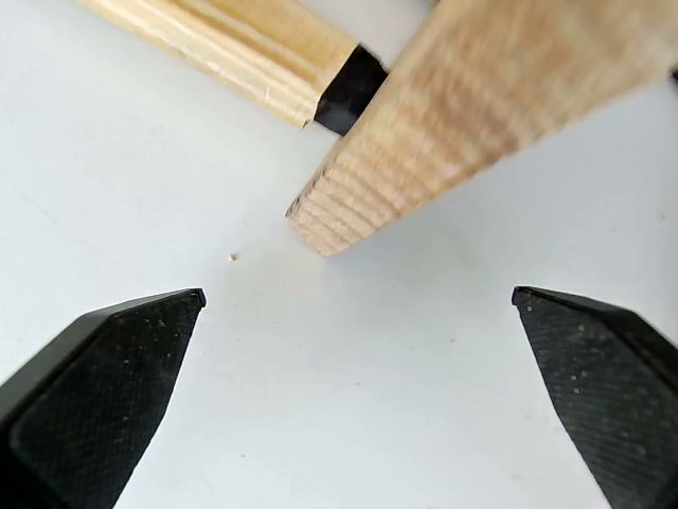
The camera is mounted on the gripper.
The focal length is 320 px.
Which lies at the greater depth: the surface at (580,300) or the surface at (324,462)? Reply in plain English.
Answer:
For the surface at (580,300) versus the surface at (324,462), the deeper object is the surface at (324,462).
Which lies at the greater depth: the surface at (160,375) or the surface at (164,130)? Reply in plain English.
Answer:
For the surface at (160,375) versus the surface at (164,130), the deeper object is the surface at (164,130).
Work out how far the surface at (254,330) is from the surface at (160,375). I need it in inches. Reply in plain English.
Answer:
The straight-line distance between the surface at (254,330) and the surface at (160,375) is 1.8 inches.
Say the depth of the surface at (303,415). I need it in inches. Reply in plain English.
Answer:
In camera coordinates, the surface at (303,415) has a depth of 4.7 inches.
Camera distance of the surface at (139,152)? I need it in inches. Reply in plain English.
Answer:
Seen from the camera, the surface at (139,152) lies at a depth of 4.9 inches.
